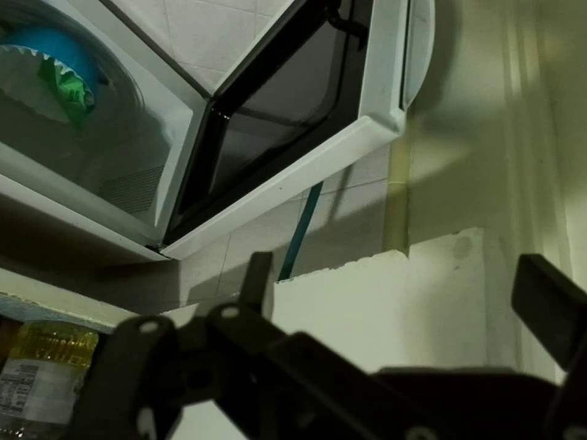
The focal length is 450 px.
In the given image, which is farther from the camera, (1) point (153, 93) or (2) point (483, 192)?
(1) point (153, 93)

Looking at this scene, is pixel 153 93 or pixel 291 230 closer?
pixel 291 230

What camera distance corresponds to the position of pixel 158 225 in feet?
1.809

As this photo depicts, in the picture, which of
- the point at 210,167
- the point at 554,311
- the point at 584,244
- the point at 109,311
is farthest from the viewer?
the point at 210,167

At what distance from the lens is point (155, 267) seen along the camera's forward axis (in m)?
0.625

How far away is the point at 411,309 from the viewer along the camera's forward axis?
0.212 meters

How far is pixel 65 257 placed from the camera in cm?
59.4

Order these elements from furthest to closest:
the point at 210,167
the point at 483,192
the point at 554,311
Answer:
the point at 210,167
the point at 483,192
the point at 554,311

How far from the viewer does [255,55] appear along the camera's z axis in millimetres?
526

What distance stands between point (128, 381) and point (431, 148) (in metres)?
0.385

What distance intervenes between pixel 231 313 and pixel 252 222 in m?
0.431

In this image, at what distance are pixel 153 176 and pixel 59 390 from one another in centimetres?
29.7

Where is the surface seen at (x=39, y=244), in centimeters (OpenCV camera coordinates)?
(-30.9, 2.9, 55.7)

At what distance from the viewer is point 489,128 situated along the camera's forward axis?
0.393 m

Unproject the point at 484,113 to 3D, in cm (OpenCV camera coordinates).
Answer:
(17.4, -9.7, 40.4)

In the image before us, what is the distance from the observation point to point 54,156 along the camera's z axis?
0.675m

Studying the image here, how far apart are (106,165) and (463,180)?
552mm

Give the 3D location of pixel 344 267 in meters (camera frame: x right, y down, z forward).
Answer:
(0.030, 0.028, 0.260)

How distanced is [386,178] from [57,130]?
48.4cm

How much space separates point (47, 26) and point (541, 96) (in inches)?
21.72

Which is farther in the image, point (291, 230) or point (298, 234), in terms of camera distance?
point (291, 230)

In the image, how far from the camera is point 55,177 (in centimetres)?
45.4

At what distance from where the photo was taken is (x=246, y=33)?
0.554 m
